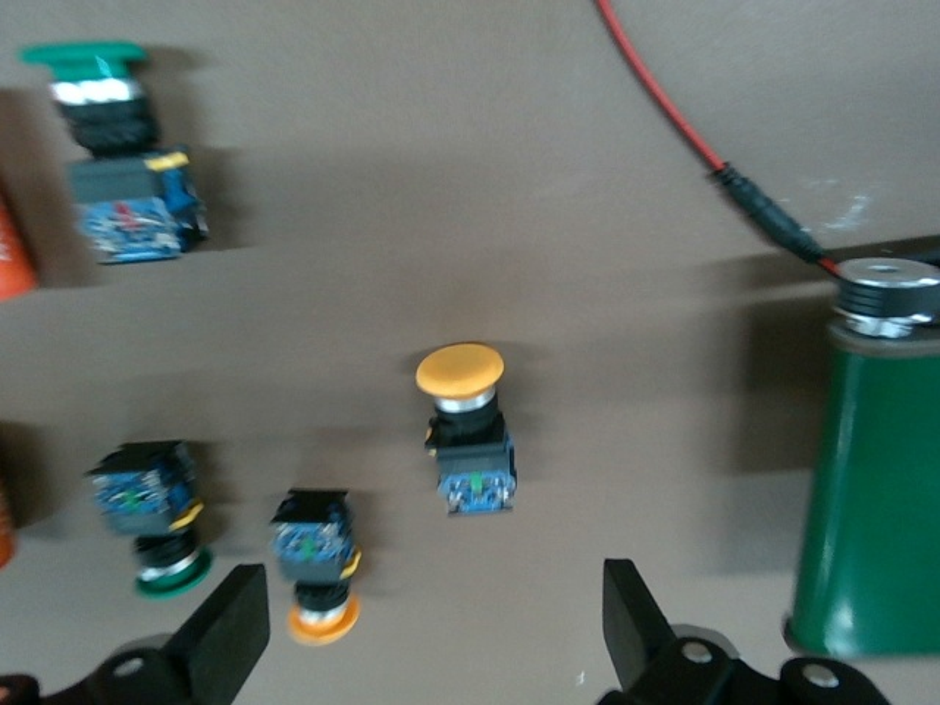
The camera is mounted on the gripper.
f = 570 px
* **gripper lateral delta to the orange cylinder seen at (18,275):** Left by 18.2 cm.
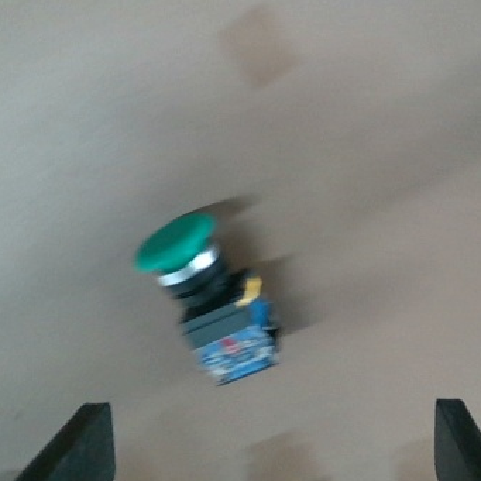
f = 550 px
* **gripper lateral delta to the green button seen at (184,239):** Left by 4.5 cm.
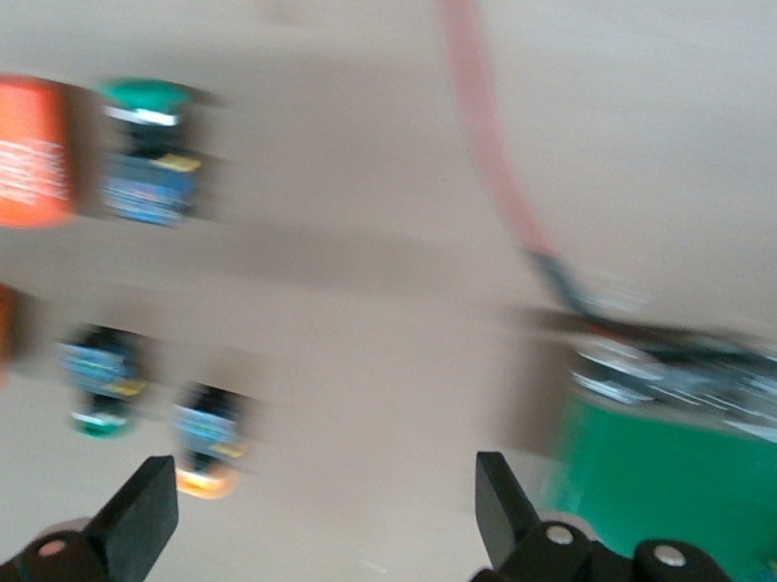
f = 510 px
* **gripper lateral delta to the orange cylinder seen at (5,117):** Left by 18.5 cm.
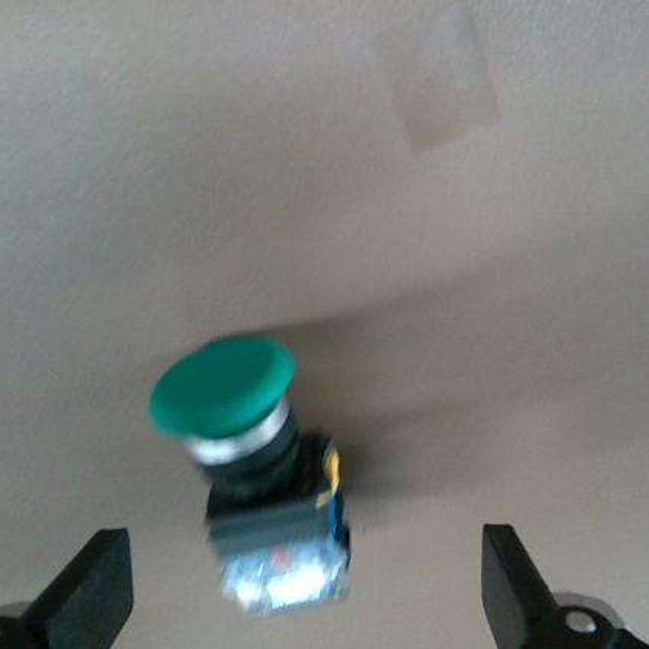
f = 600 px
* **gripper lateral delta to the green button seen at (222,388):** Left by 2.2 cm.
